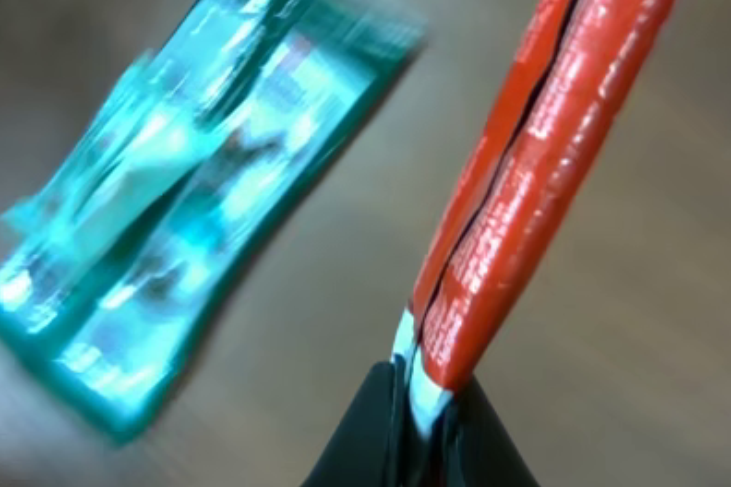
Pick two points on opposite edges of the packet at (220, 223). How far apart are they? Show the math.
Physical span ≈ 28.7 cm
Opposite edges: (85, 414), (368, 16)
Span in the image = √((368 - 85)² + (414 - 16)²) = 488 px
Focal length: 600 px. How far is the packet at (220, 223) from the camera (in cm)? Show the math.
Depth = focal length × physical span / span in the image = 600 × 28.7 / 488 = 35.3 cm
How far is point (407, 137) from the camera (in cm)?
35.1
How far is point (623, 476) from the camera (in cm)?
30.1
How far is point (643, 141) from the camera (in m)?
0.33
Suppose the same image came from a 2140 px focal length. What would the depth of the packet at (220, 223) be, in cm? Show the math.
Depth = focal length × physical span / span in the image = 2140 × 28.7 / 488 = 125.9 cm
